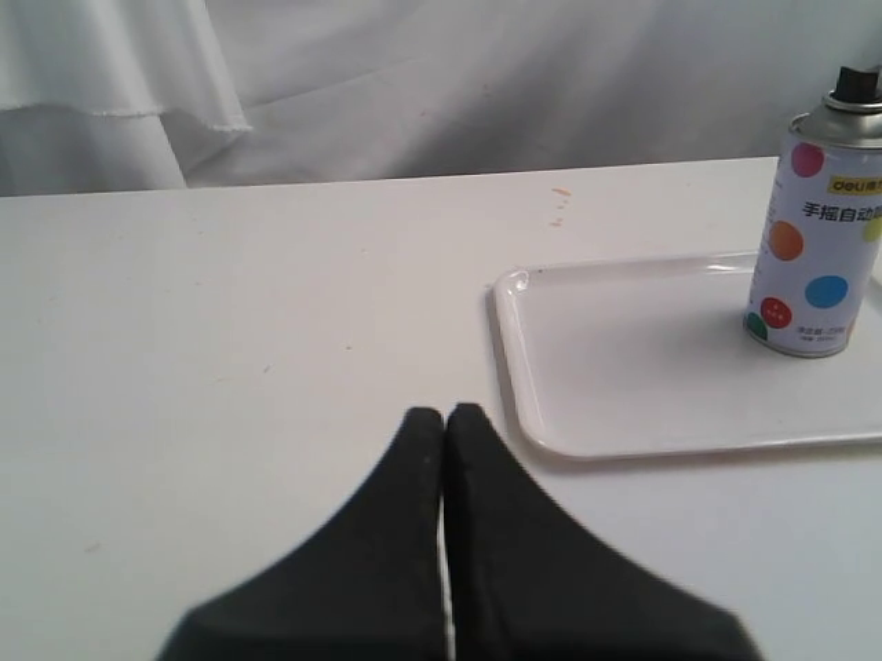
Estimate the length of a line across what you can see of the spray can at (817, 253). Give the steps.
Actual span ≈ 16.6 cm
Endpoints: (795, 356), (858, 71)
Apparent span = √((858 − 795)² + (356 − 71)²) = 292 px
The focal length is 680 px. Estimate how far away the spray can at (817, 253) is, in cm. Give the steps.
Distance from the camera = focal length × actual span ÷ apparent span = 680 × 16.6 ÷ 292 = 38.7 cm
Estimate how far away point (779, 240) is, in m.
0.399
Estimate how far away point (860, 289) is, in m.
0.398
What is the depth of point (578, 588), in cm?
6.3
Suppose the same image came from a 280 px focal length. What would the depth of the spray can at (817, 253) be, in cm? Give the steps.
Distance from the camera = focal length × actual span ÷ apparent span = 280 × 16.6 ÷ 292 = 15.9 cm
